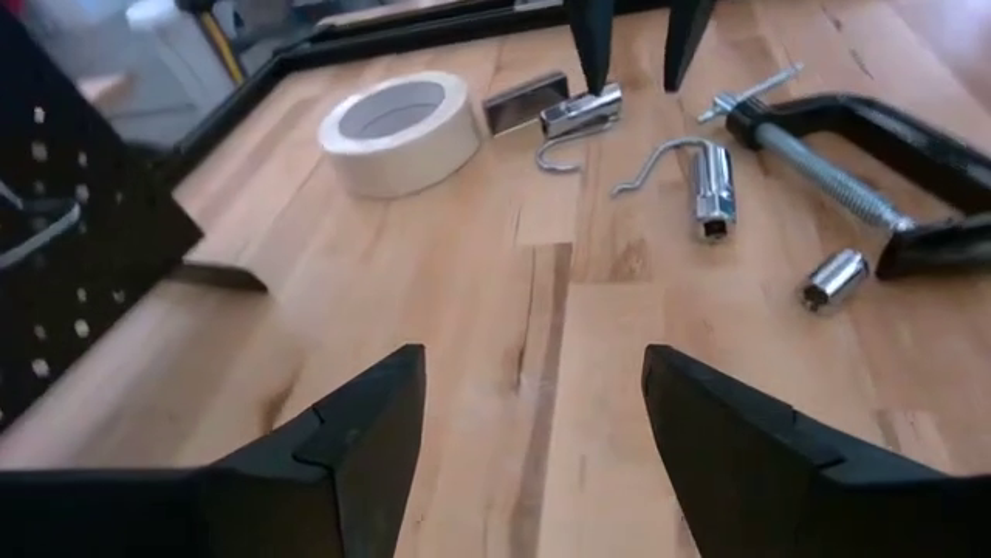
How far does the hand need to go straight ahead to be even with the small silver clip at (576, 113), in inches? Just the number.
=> 10.4
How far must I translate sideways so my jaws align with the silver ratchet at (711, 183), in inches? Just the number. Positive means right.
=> 3.8
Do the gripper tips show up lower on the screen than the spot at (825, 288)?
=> yes
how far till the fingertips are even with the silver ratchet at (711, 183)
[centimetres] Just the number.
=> 16.1
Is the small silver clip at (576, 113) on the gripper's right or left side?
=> right
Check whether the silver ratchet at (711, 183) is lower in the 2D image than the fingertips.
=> no
